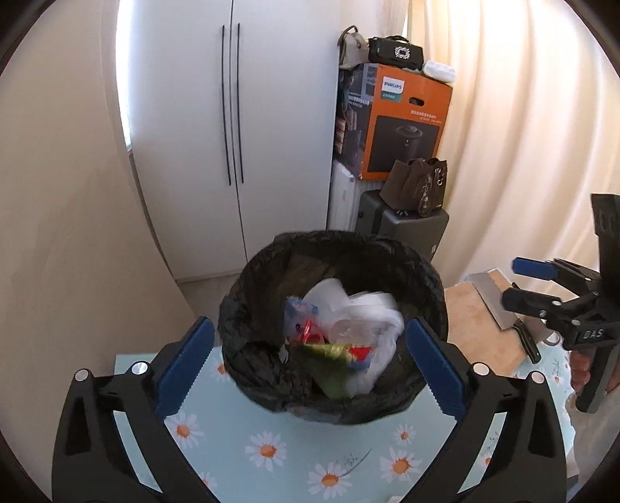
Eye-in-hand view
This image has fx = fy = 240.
**Question:** Say how far the black-lined bin at (426, 271) is from the desk at (271, 445). Round it.
**Answer:** 0.32 m

**Question:** Along the optical axis, what's the offset from the black-lined bin at (426, 271) to point (357, 153)? Round it.
**Answer:** 0.71 m

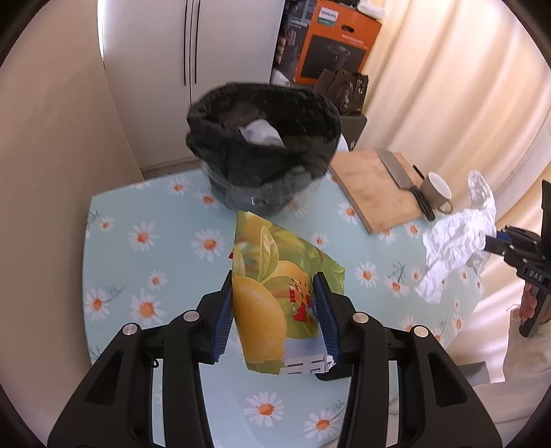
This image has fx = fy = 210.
**Question:** Say how far point (411, 94) is from the lemon carton at (275, 293). Round it.
**Answer:** 1.14 m

**Question:** Along the optical axis, what's the offset from point (283, 325) to point (411, 94)? Round it.
**Answer:** 0.64 m

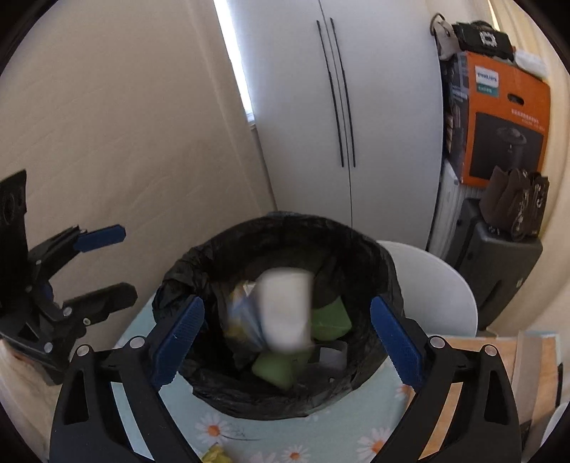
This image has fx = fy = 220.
**Question:** Say how far the black-lined bin at (356, 249) is from the beige wall at (125, 125). Round it.
**Answer:** 0.59 m

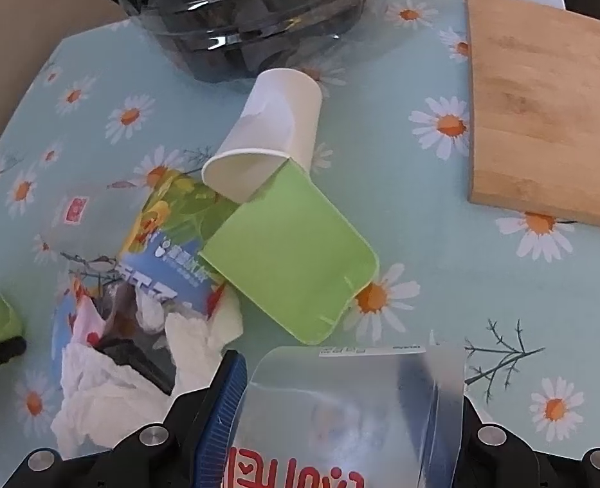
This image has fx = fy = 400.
**Question:** Say how far point (101, 178) is from point (542, 205). Round it.
**Answer:** 0.37 m

